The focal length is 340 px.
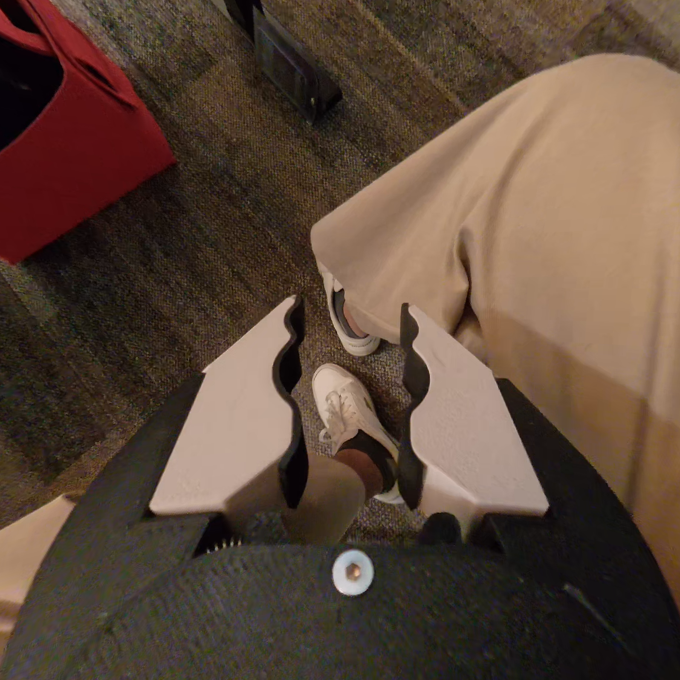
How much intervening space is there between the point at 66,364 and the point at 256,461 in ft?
2.913

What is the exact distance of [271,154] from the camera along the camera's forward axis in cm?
76.4

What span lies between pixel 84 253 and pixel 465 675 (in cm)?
96.2

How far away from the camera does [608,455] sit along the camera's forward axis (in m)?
0.147

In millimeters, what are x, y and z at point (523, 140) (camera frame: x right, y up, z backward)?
(92, 99, -164)

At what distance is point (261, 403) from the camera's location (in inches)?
3.36

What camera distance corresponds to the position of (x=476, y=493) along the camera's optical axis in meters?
0.063

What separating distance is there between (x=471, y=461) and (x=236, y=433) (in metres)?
0.051

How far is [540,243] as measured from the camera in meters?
0.158

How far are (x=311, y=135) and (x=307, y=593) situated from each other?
86.2cm

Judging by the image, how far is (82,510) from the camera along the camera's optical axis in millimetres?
64

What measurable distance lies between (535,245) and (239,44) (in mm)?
949

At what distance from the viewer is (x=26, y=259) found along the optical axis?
31.27 inches

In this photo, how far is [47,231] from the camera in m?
0.745

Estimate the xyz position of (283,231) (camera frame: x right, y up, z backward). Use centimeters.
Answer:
(-11.8, 23.2, -74.5)

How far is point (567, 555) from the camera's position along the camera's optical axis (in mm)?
54

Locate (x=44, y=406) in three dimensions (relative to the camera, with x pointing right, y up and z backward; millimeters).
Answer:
(-613, -139, -757)

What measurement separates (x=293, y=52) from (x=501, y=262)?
745 mm
